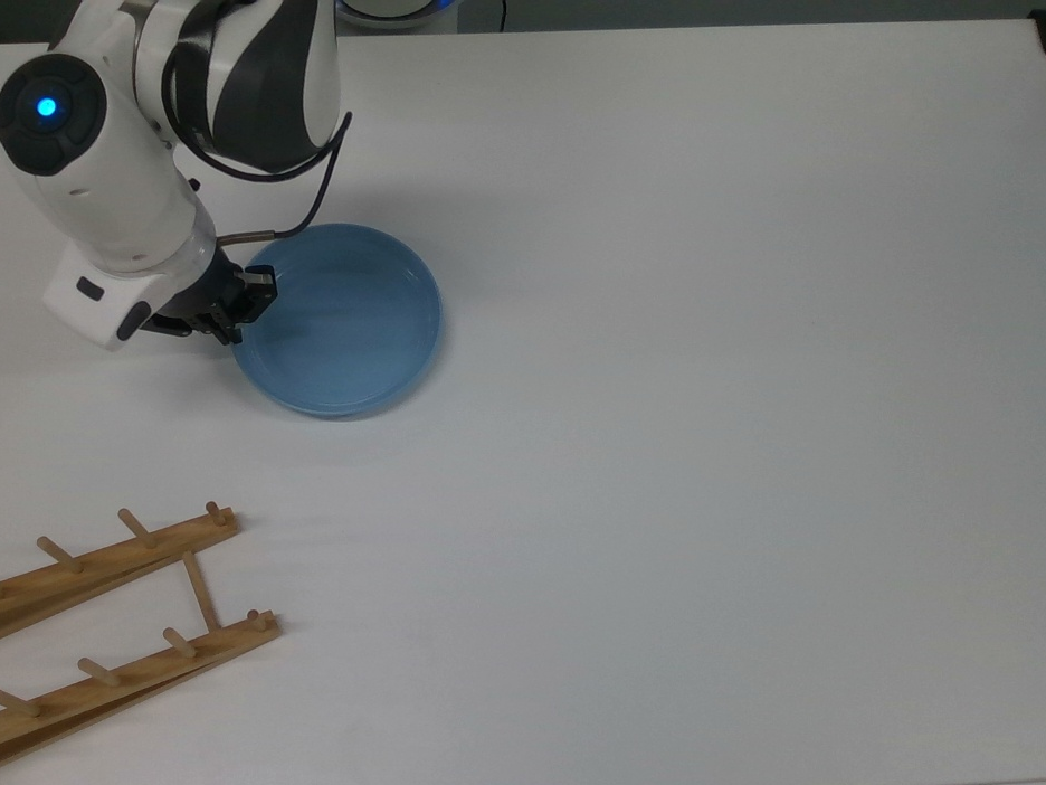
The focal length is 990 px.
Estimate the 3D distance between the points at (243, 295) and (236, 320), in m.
0.025
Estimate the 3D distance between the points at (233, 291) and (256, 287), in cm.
2.3
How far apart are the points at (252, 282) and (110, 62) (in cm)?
25.1
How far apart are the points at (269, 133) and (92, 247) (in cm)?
14.8
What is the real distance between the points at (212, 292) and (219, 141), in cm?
15.8
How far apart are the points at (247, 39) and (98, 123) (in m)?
0.108
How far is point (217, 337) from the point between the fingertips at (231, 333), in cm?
1.8
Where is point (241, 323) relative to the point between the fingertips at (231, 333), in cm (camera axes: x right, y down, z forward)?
1.3, -0.8, -1.7
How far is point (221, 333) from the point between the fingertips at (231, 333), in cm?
2.8
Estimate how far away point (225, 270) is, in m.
0.779
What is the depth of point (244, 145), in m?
0.640
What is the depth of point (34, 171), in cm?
58.0
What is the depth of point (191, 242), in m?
0.696
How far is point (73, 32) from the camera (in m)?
0.618
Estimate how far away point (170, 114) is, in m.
0.638
